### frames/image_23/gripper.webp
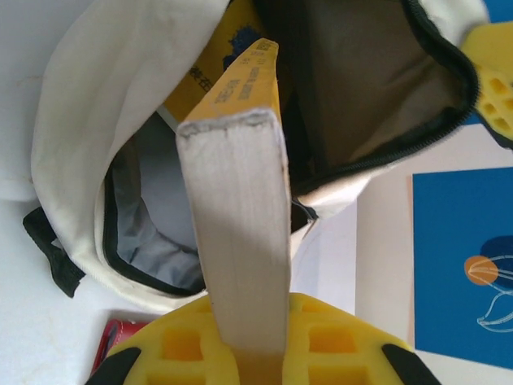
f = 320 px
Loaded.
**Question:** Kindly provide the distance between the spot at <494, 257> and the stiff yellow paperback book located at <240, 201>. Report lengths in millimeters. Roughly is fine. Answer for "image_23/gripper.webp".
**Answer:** Somewhere around 826 millimetres.

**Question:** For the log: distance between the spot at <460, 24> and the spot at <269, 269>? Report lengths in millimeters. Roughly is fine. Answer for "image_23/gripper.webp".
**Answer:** It comes to 186 millimetres.

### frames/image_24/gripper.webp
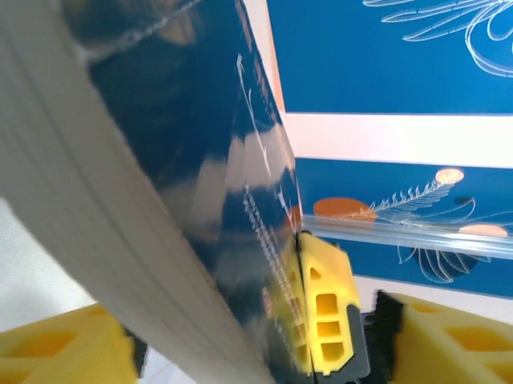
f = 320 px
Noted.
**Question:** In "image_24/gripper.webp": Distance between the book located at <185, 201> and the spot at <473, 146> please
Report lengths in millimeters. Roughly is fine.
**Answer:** Somewhere around 632 millimetres.

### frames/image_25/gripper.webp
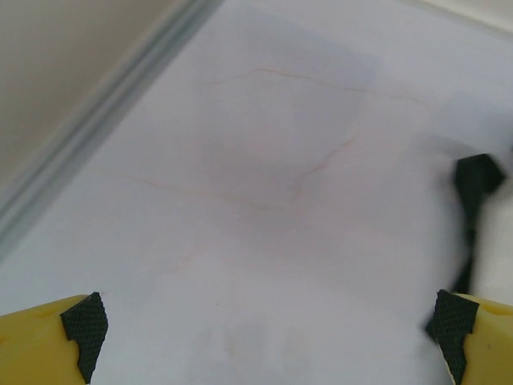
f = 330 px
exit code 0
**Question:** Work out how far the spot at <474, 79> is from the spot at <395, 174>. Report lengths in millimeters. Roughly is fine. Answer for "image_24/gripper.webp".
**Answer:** Just about 242 millimetres.

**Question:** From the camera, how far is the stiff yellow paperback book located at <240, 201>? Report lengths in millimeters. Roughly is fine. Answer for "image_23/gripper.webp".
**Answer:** 53 millimetres.

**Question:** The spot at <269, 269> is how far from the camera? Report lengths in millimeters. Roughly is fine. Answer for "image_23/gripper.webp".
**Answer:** I'd estimate 58 millimetres.

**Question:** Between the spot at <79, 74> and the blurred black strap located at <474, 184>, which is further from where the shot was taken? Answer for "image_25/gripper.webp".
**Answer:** It would be the spot at <79, 74>.

